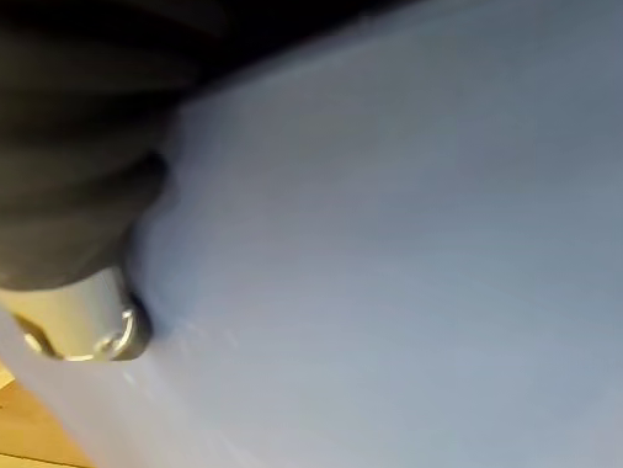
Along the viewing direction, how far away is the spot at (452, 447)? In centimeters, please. approx. 8.9 centimeters
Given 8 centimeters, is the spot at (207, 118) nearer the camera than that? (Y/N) Y
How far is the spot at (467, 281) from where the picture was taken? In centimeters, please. approx. 6.9 centimeters
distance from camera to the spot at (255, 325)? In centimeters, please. approx. 8.6 centimeters
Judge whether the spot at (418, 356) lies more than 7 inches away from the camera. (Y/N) N
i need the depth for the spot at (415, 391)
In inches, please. approx. 3.4 inches
